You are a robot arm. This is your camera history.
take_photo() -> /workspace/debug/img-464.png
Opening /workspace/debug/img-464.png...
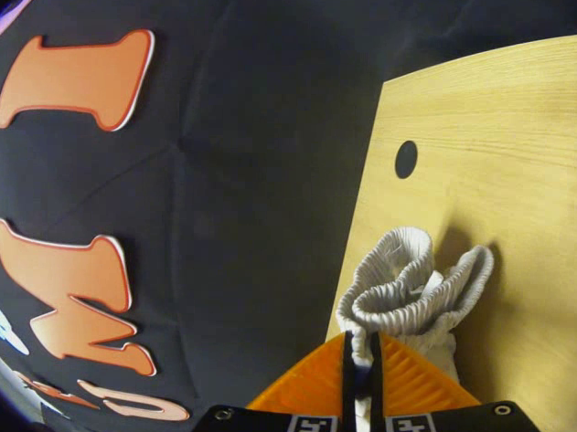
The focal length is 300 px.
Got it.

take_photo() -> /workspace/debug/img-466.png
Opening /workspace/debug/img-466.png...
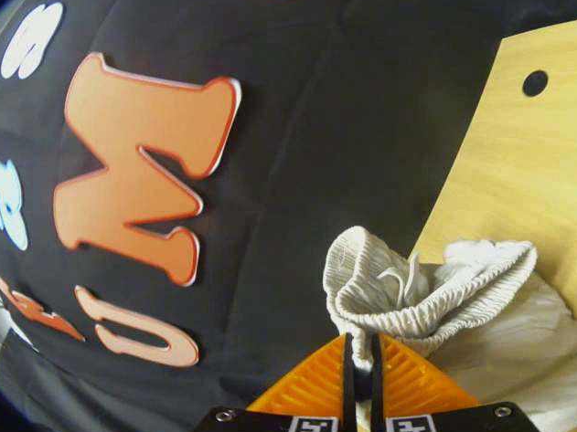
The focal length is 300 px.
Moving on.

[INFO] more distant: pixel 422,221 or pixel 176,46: Pixel 422,221.
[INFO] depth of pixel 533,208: 251 millimetres.
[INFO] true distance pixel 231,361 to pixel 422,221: 594 millimetres.
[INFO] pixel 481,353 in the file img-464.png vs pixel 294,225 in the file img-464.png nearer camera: Pixel 481,353 in the file img-464.png.
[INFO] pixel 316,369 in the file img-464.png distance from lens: 103 millimetres.
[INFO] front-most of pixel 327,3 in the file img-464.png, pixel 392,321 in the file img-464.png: Pixel 392,321 in the file img-464.png.
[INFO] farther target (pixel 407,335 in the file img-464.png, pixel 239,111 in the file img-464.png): Pixel 239,111 in the file img-464.png.
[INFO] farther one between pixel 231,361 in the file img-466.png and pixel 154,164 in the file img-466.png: Pixel 231,361 in the file img-466.png.
